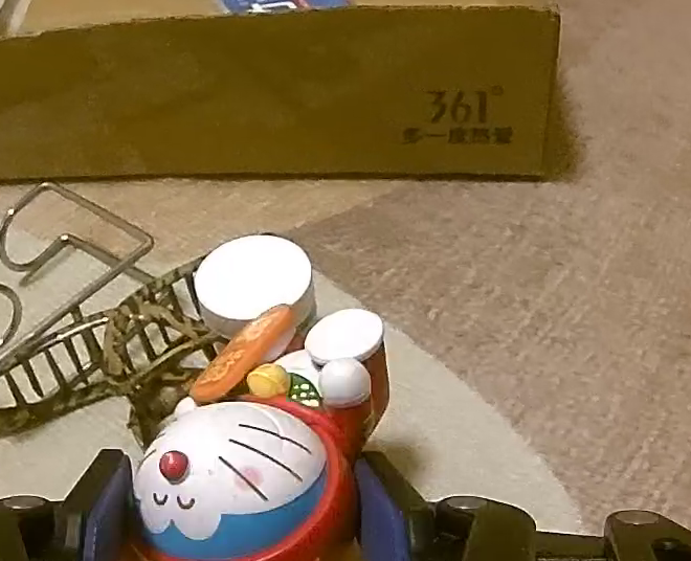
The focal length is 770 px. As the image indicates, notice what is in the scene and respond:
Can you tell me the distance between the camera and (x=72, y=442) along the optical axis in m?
0.21

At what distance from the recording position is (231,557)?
0.11 metres

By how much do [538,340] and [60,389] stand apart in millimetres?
139

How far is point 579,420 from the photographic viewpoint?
203mm

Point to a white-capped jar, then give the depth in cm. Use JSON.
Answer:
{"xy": [252, 277], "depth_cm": 20.1}

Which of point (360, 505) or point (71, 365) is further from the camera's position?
point (71, 365)

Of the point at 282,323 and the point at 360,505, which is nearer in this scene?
the point at 360,505

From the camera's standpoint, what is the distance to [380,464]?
12.7 centimetres

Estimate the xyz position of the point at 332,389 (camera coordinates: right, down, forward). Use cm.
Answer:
(-0.2, 1.9, 13.6)

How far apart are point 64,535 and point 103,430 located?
0.12m

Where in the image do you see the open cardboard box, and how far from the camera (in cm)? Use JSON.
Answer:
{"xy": [161, 110], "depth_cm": 25.7}

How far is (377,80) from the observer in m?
0.24

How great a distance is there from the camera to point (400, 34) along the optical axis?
9.16 inches

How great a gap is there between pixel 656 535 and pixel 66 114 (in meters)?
0.24

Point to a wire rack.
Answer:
(76, 331)

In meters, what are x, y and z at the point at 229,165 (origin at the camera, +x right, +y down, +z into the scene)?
(-0.041, -0.041, 0.275)

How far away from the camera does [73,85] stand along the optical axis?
0.824 ft

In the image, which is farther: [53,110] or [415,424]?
[53,110]

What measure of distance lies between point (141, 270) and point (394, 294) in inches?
3.26

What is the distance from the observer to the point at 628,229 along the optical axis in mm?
252
